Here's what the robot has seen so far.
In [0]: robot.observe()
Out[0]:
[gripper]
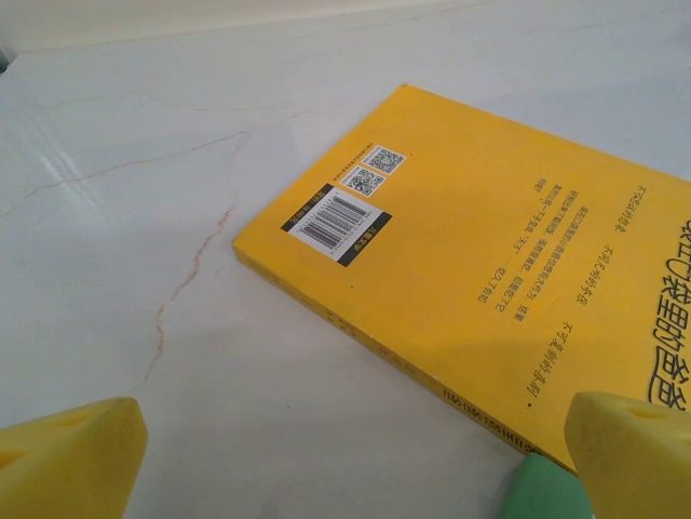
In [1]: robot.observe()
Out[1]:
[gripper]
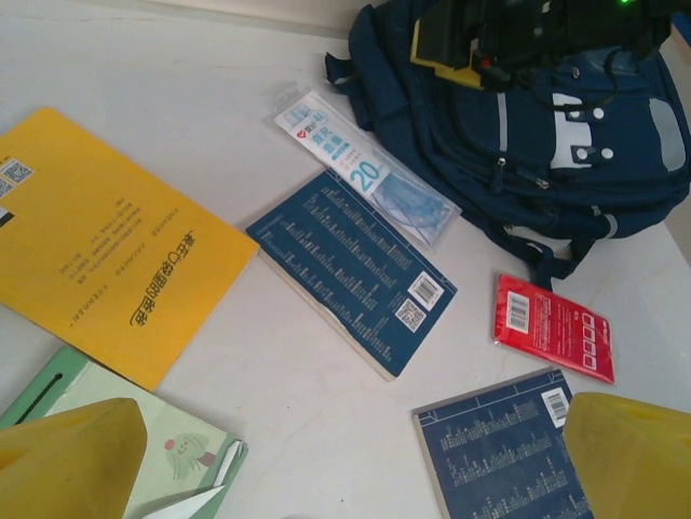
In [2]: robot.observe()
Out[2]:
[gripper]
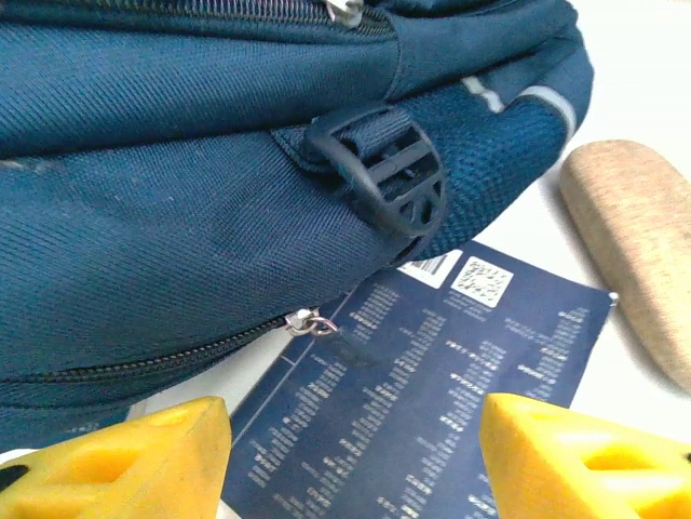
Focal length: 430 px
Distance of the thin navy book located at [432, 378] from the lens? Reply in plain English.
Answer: The thin navy book located at [432, 378] has a depth from the camera of 205 millimeters.
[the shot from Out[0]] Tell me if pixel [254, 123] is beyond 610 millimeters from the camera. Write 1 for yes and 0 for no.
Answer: 0
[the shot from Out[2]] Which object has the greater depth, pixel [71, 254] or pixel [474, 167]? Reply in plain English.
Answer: Seen from the camera, of pixel [71, 254] and pixel [474, 167] the further one is pixel [474, 167].
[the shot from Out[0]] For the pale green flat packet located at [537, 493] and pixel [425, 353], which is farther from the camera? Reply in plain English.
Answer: Of the pale green flat packet located at [537, 493] and pixel [425, 353], the one with the larger depth is pixel [425, 353].
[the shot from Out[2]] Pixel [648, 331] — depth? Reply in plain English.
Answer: From where the picture was taken, pixel [648, 331] is about 198 millimeters away.
